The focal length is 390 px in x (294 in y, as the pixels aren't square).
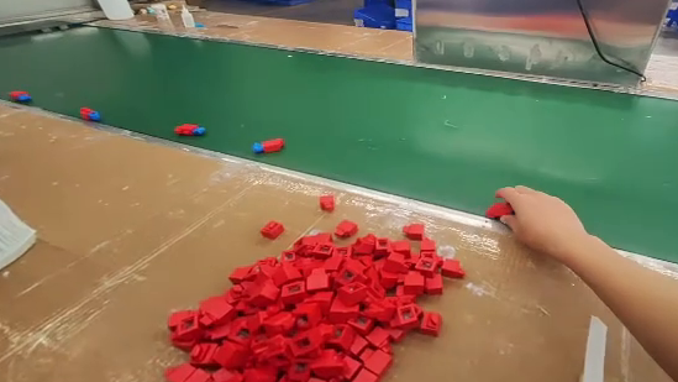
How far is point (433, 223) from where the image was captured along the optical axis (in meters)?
0.523

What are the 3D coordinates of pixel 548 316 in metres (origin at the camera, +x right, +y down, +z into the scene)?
(0.209, 0.166, 0.405)

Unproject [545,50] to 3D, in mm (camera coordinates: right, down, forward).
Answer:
(492, -439, 811)

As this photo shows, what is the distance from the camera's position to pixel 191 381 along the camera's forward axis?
0.425 meters

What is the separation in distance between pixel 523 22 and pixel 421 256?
760 millimetres

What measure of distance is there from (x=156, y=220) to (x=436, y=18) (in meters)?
0.806

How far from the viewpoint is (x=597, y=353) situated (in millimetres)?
369

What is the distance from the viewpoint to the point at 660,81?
818mm

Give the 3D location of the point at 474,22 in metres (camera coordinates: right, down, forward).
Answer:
(0.324, -0.543, 0.848)

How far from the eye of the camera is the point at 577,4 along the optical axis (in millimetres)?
665

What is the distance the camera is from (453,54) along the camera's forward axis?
94.2cm

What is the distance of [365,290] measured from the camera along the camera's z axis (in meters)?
0.425

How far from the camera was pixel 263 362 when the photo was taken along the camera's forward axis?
408 mm

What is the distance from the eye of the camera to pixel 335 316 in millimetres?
416
